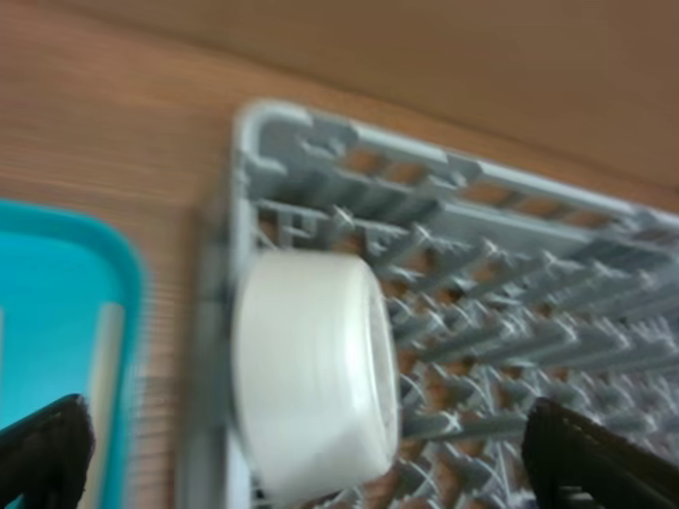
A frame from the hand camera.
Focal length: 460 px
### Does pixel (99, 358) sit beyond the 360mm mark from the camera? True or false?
false

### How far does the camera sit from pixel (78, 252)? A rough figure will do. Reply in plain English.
The z-distance from the camera to pixel (78, 252) is 268mm.

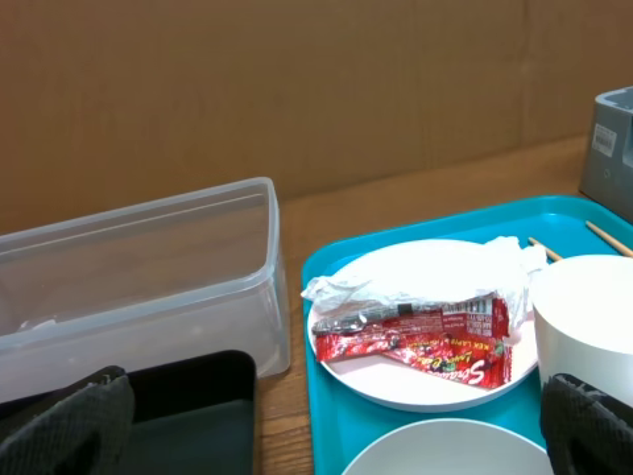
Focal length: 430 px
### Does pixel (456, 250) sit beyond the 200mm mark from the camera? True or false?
true

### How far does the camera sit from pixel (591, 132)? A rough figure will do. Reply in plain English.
The z-distance from the camera to pixel (591, 132) is 439mm.

